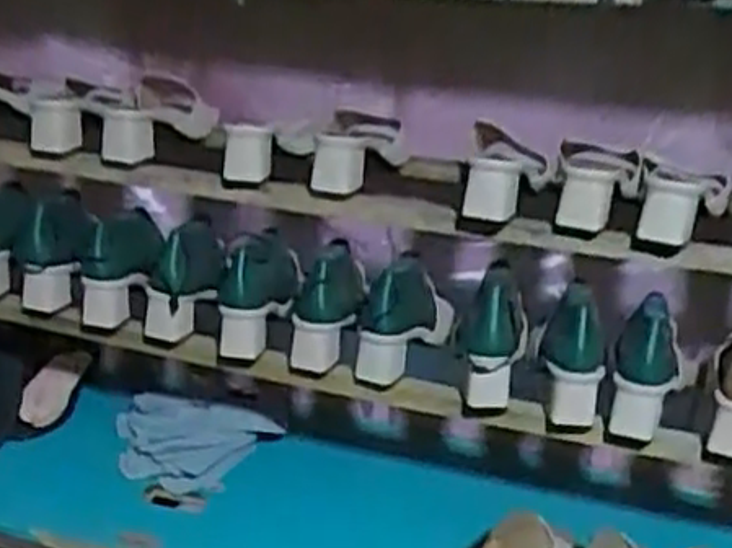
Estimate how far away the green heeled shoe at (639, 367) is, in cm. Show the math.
Opposite edges: (654, 291), (640, 444)
True size parallel to the image plane ≈ 16.8 cm
Size in pixels = √((654 − 640)² + (444 − 291)²) = 154 px
Focal length ≈ 1030 px
Depth = focal length × true size ÷ size in pixels = 1030 × 16.8 ÷ 154 = 112.4 cm
